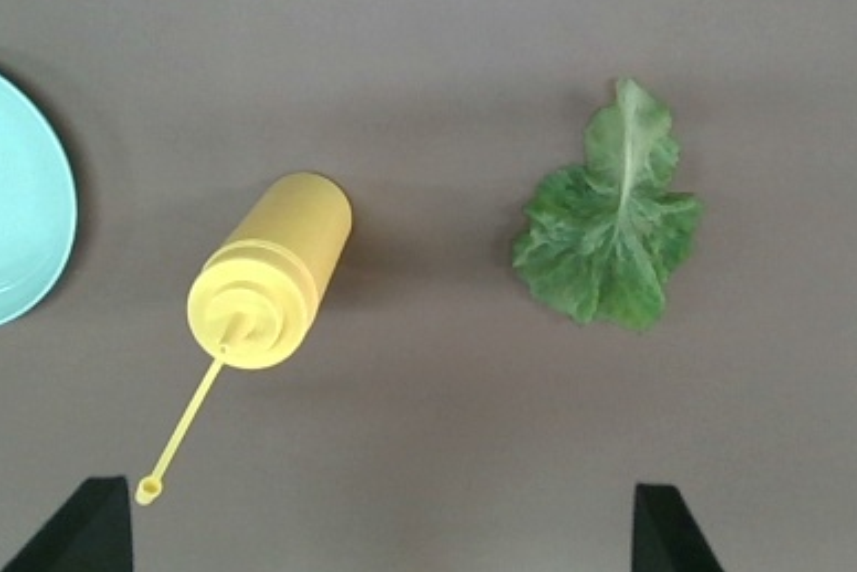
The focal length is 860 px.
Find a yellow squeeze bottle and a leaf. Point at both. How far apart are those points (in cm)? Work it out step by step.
Yellow squeeze bottle: pixel (257, 292), depth ≈ 41.5 cm
Leaf: pixel (606, 237), depth ≈ 56.4 cm
Offset across the image ≈ 19.8 cm
Depth offset = 56.4 − 41.5 = 14.9 cm
Total distance = √(offset across the image² + depth offset²) = √(19.8² + 14.9²) = 24.8 cm
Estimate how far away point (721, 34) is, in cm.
54.4
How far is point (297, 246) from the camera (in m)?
0.453
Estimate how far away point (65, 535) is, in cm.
12.7
